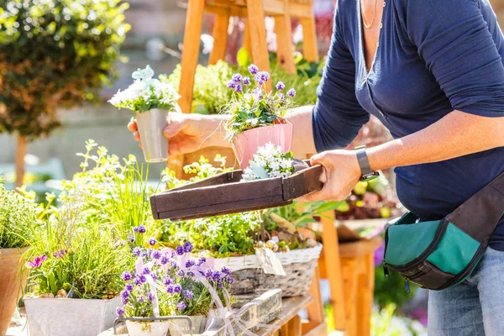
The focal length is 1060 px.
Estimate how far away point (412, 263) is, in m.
1.807
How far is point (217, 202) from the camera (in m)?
1.715
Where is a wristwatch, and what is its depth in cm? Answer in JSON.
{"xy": [364, 165], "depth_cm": 176.0}
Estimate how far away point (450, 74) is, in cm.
170.9
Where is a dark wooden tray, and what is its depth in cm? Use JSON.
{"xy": [233, 194], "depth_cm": 171.1}
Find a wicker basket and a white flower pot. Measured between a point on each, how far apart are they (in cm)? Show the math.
Wicker basket: pixel (265, 281), depth ≈ 209.2 cm
White flower pot: pixel (154, 133), depth ≈ 211.3 cm
Gap in the image plane ≈ 36.8 cm
Depth gap = 211.3 - 209.2 = 2.1 cm
Total distance = √(gap in the image plane² + depth gap²) = √(36.8² + 2.1²) = 36.9 cm
